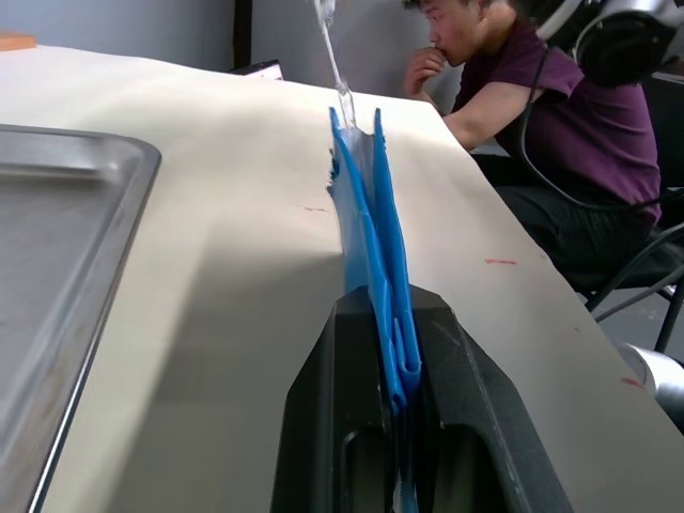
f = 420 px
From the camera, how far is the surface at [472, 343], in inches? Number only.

2.7

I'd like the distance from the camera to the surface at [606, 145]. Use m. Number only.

0.906

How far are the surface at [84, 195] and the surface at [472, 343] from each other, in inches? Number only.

10.6

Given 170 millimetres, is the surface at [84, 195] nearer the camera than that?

No.

